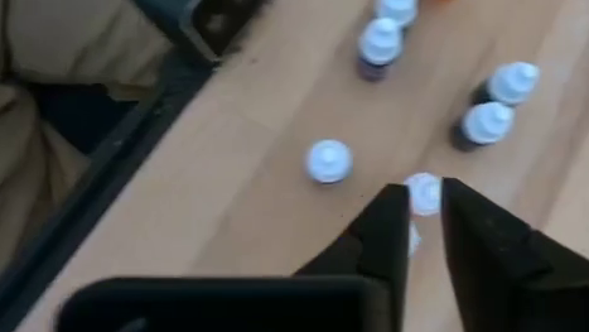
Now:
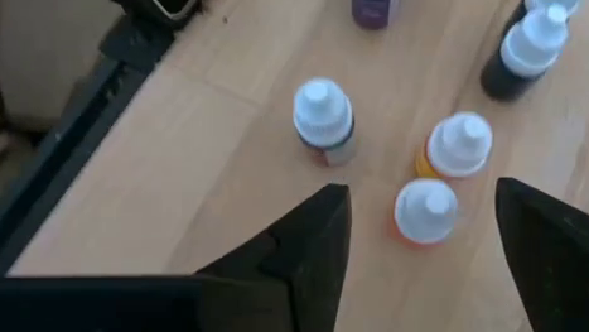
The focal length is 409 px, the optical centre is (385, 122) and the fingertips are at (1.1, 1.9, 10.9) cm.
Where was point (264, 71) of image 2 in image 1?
[282, 107]
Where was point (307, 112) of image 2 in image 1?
[319, 166]
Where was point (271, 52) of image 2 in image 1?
[289, 92]
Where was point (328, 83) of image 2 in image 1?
[335, 146]
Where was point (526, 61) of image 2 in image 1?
[480, 136]
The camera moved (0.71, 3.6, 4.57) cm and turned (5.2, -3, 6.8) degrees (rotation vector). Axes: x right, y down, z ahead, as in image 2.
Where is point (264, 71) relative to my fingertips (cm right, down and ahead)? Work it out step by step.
Same point in image 1: (282, 107)
Lens distortion: small
With the camera's turn undone = (282, 107) rotated by (-5.2, 3, -6.8) degrees = (305, 155)
Shift in y = 155 - 71 = 84 px
Pixels from centre = 155 - 122 = 33 px
Depth = (focal length * move down - pixels from centre * move ahead) / shift = (409 * 3.6 - 33 * 4.57) / 84 = (1472.4 - 150.81) / 84 = 1321.59 / 84 = 15.7 cm
Right of the camera = (x - centre x) * depth / focal length = (264 - 385) * 15.7 / 409 = -4.6 cm
Down from the camera = (y - centre y) * depth / focal length = (71 - 122) * 15.7 / 409 = -2.0 cm
Offset = (right, down, depth) - fingertips = (-4.6, -2.0, 15.7) - (1.1, 1.9, 10.9) = (-5.7, -3.9, 4.8) cm
If I closed now, would that point be between the fingertips? no
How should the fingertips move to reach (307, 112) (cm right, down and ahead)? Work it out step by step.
Same point in image 1: (319, 166)
Lens distortion: small
With the camera's turn undone = (319, 166) rotated by (-5.2, 3, -6.8) degrees = (348, 210)
Shift in y = 210 - 112 = 98 px
Pixels from centre = 210 - 122 = 88 px
Depth = (focal length * move down - pixels from centre * move ahead) / shift = (409 * 3.6 - 88 * 4.57) / 98 = (1472.4 - 402.16) / 98 = 1070.24 / 98 = 10.9 cm
Right of the camera = (x - centre x) * depth / focal length = (307 - 385) * 10.9 / 409 = -2.1 cm
Down from the camera = (y - centre y) * depth / focal length = (112 - 122) * 10.9 / 409 = -0.3 cm
Offset = (right, down, depth) - fingertips = (-2.1, -0.3, 10.9) - (1.1, 1.9, 10.9) = (-3.2, -2.2, 0.0) cm
If I closed now, would that point be between the fingertips? no
